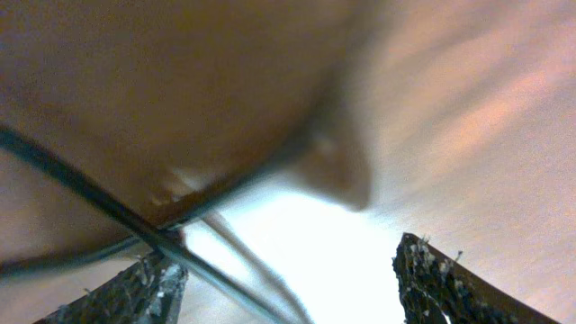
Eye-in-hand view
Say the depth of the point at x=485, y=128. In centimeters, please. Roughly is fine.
11 cm.
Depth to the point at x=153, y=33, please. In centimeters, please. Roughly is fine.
8 cm.
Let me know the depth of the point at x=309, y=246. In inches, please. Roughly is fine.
4 in.
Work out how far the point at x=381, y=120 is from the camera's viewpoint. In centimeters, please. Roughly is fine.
10 cm.
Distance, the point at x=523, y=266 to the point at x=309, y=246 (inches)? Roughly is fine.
5 in.
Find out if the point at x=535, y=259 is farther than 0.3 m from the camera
No.
